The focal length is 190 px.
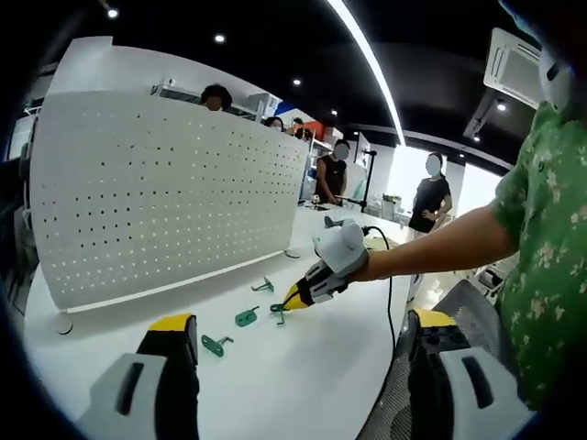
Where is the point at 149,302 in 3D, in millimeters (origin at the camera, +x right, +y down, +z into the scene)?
(-293, 151, 269)

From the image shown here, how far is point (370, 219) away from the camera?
1728mm

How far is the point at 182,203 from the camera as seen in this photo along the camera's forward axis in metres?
0.32

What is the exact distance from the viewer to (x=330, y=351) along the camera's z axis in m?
0.28

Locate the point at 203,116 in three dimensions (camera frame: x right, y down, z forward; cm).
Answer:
(-18.2, -20.4, 29.1)

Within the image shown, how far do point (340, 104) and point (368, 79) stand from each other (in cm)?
136.7

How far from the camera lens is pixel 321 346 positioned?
290 mm

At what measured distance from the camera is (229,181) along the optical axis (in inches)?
15.74

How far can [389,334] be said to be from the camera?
0.33 metres

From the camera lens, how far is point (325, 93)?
3.40 metres

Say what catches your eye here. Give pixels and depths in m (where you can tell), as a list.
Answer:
- tall white pegboard (165, 203): 0.290 m
- rounded green mounting plate (246, 317): 0.317 m
- green sleeve (512, 194)
- black cable (389, 305)

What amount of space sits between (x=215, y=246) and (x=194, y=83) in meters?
2.90

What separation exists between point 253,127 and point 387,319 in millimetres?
541

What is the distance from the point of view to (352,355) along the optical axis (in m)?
0.27

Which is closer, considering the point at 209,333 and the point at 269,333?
the point at 209,333

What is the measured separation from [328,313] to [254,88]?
3.73 m

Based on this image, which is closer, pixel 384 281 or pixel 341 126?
pixel 384 281

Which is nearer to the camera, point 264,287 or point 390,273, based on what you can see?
point 390,273
